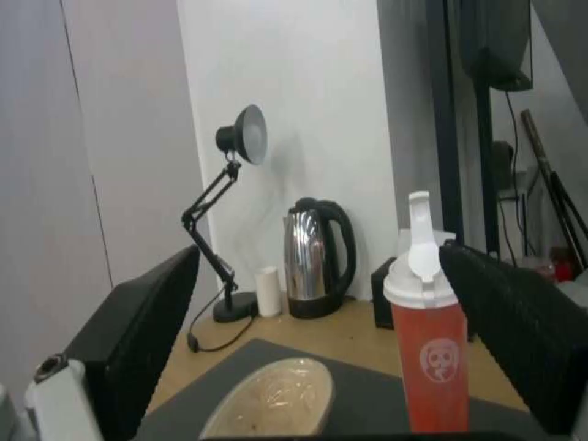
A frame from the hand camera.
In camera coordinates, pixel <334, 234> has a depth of 854mm.
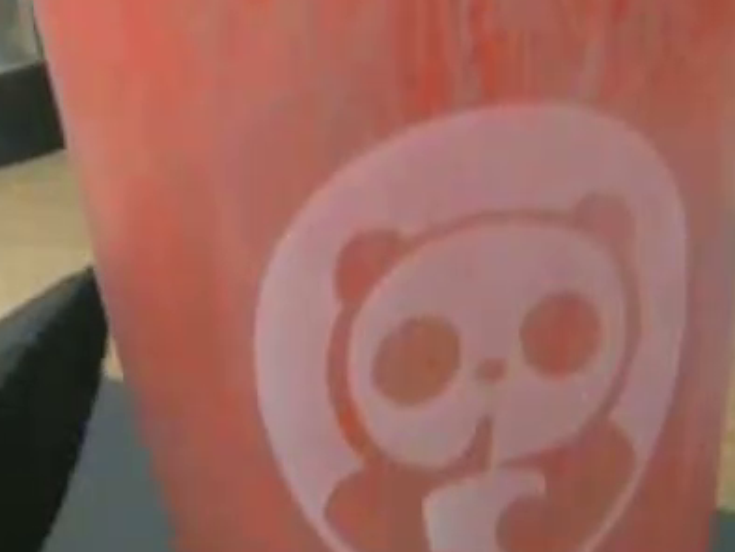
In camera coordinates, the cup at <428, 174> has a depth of 67mm.
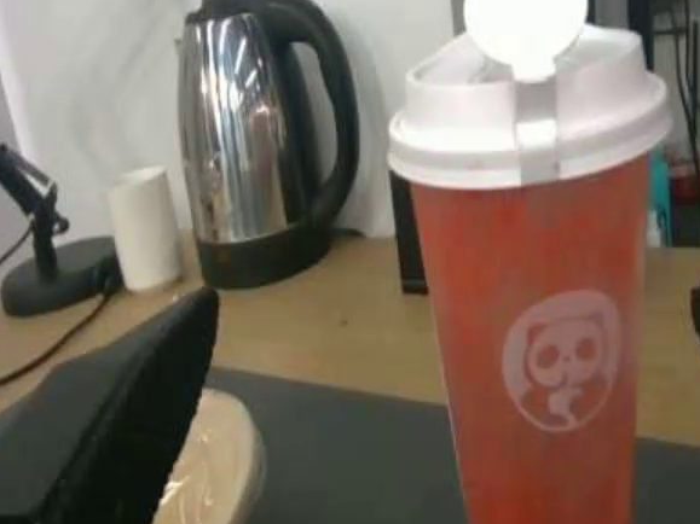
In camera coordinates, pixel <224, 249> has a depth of 649mm.
